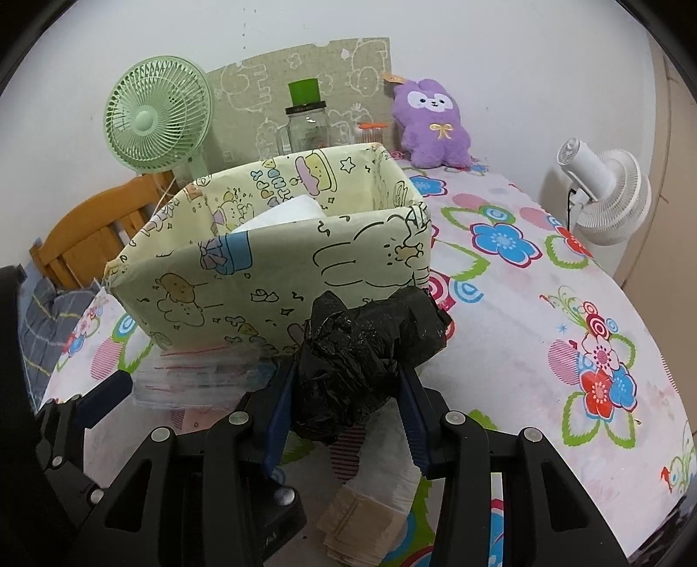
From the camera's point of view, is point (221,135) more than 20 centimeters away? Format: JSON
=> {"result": true}
